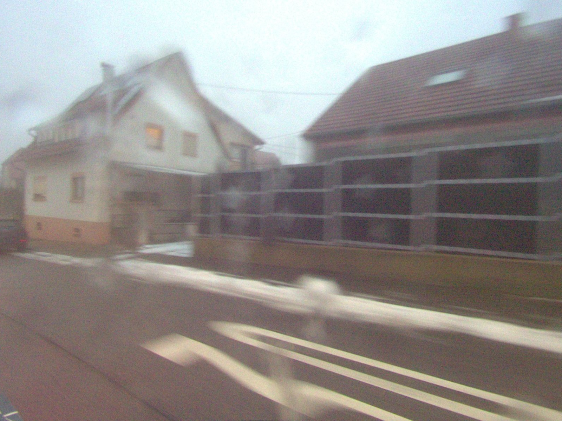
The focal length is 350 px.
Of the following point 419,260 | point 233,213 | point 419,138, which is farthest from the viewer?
point 419,138

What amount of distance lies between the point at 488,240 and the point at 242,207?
5.57 m

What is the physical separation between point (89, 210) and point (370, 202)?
1395 centimetres

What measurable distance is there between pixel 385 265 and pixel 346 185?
5.74 feet

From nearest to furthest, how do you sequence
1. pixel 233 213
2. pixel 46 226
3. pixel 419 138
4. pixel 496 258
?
pixel 496 258 < pixel 233 213 < pixel 419 138 < pixel 46 226

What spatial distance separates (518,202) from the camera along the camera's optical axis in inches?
227

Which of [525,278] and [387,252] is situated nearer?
[525,278]

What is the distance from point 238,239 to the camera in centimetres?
930

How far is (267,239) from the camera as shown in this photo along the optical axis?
28.9 feet

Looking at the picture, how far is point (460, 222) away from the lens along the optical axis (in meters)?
6.21

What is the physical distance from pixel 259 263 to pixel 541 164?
19.3 ft

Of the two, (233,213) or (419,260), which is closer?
(419,260)

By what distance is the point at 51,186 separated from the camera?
733 inches

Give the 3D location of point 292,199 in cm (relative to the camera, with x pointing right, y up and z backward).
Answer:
(26, 26, -833)

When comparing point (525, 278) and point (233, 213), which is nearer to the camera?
point (525, 278)

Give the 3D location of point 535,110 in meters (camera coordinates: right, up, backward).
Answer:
(6.80, 2.60, -9.80)

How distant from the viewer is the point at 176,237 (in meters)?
14.7

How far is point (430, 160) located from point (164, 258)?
7908 millimetres

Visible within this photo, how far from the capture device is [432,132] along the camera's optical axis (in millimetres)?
11340

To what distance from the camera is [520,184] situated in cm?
569

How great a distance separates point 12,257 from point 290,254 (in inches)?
431

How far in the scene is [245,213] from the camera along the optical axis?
30.3 ft

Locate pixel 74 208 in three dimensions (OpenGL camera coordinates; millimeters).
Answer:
(-10266, 100, -16829)
